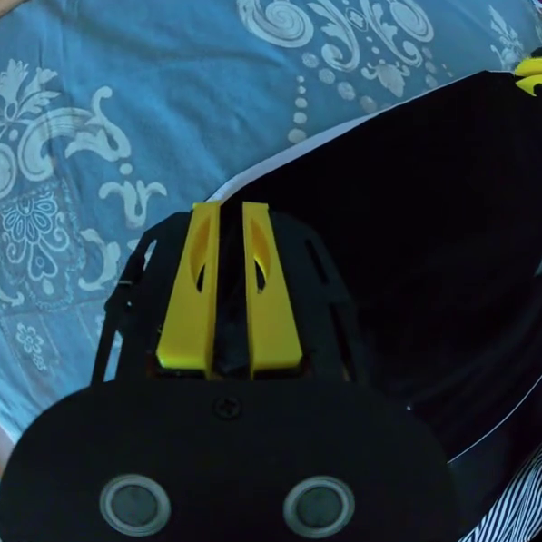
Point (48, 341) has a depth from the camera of 20 cm.
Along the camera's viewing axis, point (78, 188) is 18 cm out.
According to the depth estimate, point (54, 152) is 17 cm from the camera.
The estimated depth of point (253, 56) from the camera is 18 cm.
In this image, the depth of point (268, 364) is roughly 7 cm.
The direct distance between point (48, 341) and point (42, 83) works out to 28 cm.
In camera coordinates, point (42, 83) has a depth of 14 cm.
